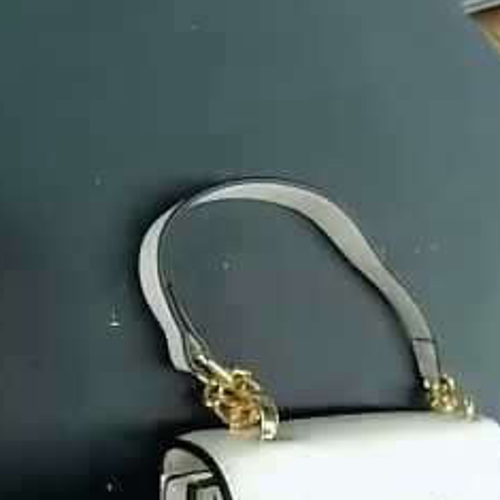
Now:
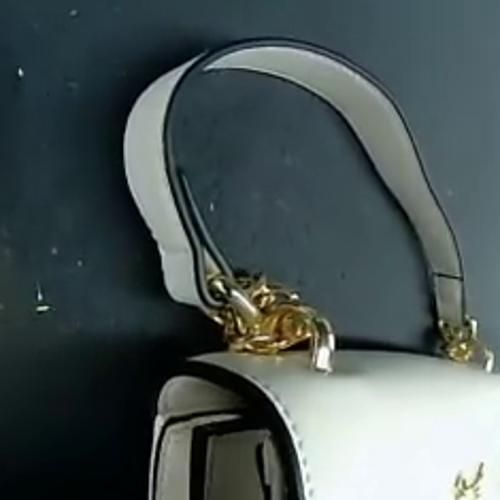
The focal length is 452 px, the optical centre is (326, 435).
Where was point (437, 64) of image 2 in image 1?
[407, 155]
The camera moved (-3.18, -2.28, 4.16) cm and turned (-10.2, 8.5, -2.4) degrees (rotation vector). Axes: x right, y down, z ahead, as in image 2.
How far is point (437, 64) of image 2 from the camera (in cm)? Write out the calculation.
Same point in image 1: (407, 155)
Lens distortion: too large to triangulate
Estimated depth ≈ 16.8 cm
